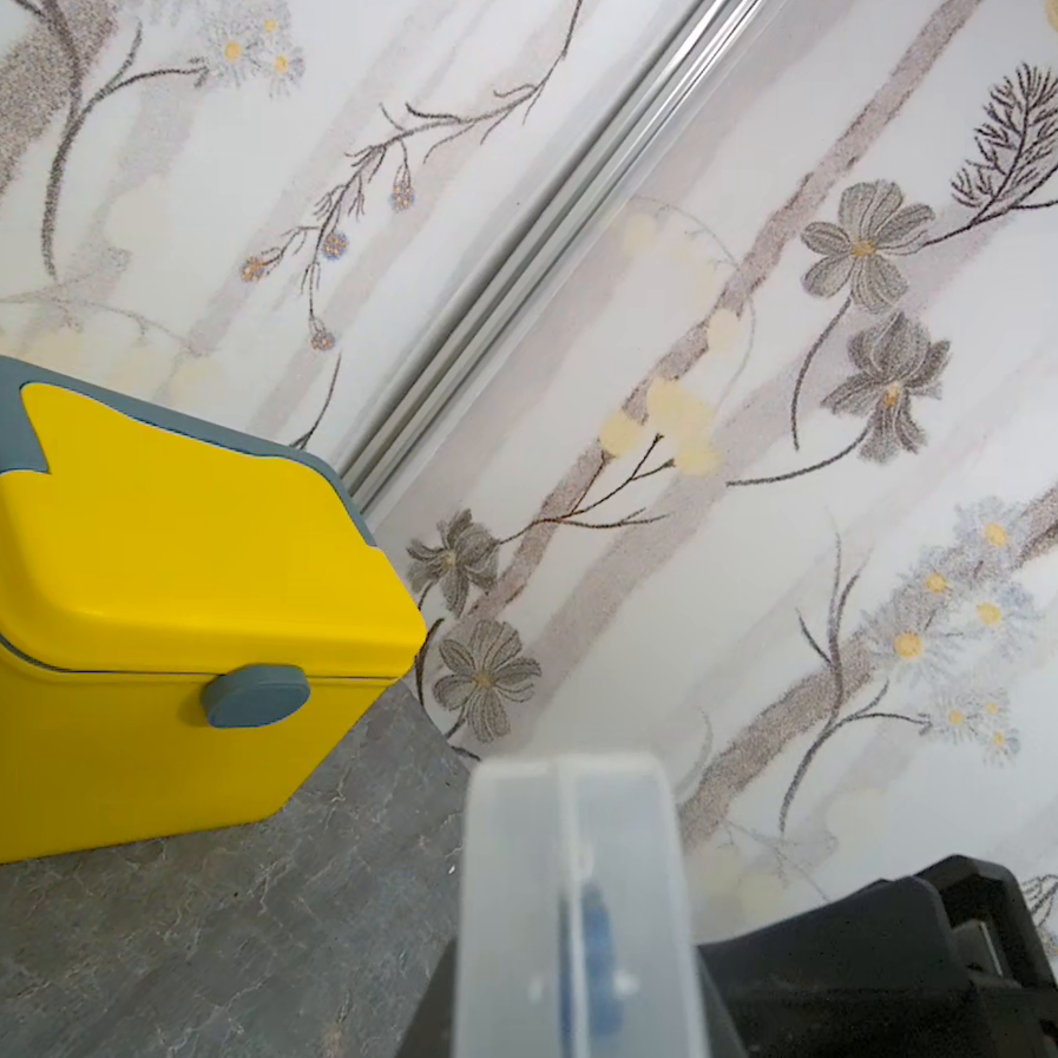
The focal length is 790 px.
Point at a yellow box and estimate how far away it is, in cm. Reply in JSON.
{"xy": [123, 621], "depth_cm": 28.3}
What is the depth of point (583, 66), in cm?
62.6
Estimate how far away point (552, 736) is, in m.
0.691
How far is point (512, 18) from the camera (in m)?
0.549
